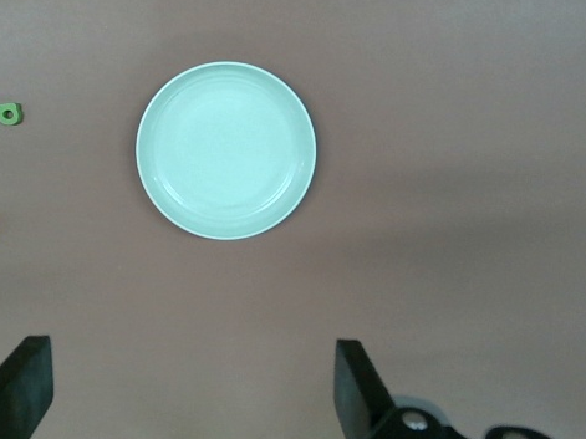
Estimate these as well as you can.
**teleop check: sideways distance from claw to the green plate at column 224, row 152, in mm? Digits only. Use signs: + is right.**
9

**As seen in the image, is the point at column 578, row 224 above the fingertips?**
yes

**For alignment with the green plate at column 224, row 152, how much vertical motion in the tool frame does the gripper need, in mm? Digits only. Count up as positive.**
40

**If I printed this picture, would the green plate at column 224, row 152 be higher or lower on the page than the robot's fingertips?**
higher

